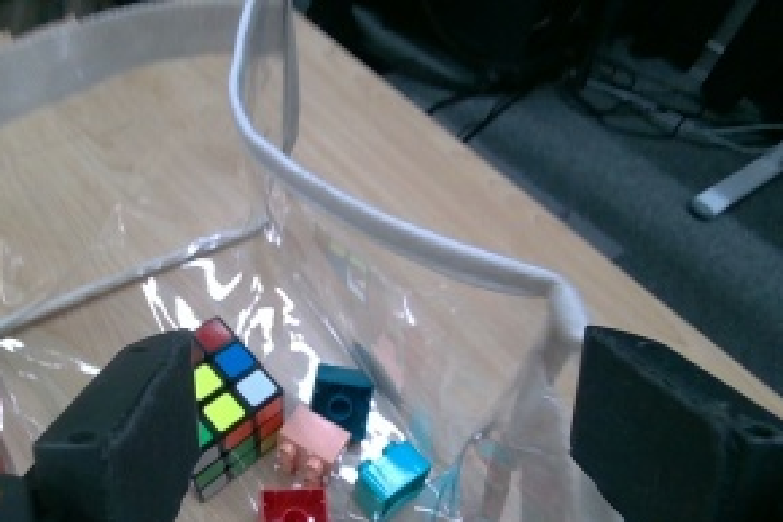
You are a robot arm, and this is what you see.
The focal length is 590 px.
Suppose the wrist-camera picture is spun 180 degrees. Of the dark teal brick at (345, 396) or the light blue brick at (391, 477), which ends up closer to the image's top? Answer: the light blue brick
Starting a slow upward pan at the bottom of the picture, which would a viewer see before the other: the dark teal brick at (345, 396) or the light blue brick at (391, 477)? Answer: the light blue brick
